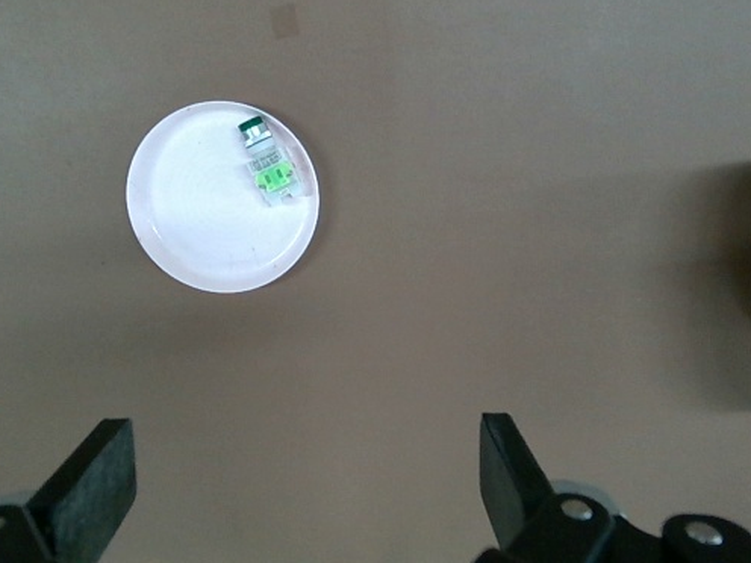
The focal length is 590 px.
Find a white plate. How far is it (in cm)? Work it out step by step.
Location: (200, 215)
Edge pixels: (127, 196), (318, 196)
Apparent size = 318 − 127 = 191 px
Physical size ≈ 18.5 cm
Distance from the camera = focal length × physical size ÷ apparent size = 590 × 18.5 ÷ 191 = 57.1 cm
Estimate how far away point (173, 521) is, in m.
0.631
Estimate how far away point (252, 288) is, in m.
0.570
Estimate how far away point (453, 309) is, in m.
0.586
